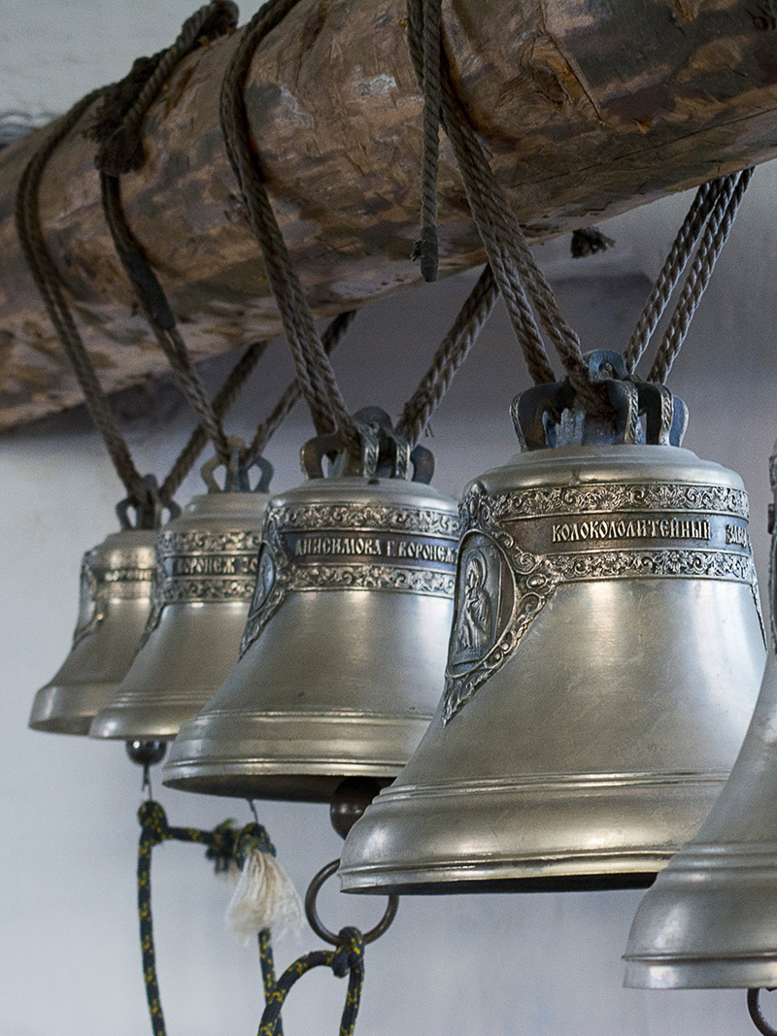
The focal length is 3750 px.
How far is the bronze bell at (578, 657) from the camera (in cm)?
197.3
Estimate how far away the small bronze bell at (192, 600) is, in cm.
255.4
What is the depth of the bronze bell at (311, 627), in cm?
227.0
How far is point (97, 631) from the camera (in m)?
2.997
